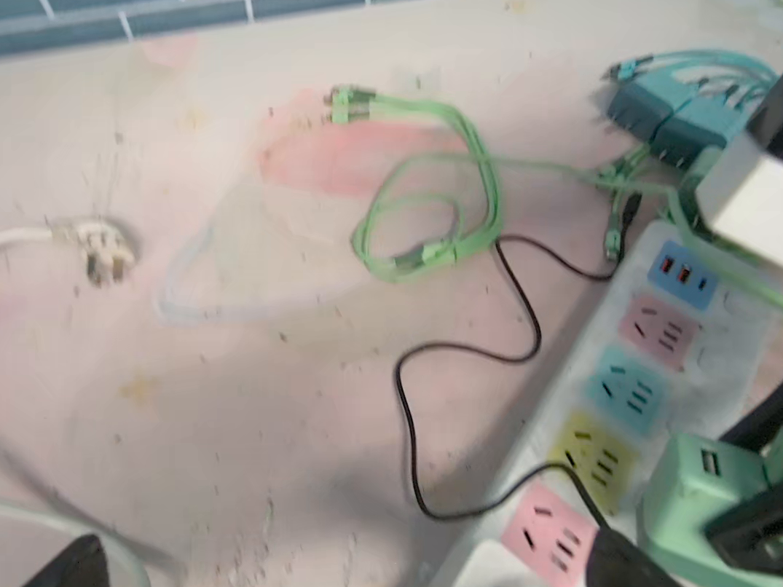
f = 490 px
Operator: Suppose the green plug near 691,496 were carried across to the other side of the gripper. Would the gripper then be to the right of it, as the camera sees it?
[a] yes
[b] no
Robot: a
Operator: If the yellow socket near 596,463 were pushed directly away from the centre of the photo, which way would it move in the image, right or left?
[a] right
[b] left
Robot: a
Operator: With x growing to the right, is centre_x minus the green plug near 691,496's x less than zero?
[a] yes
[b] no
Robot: a
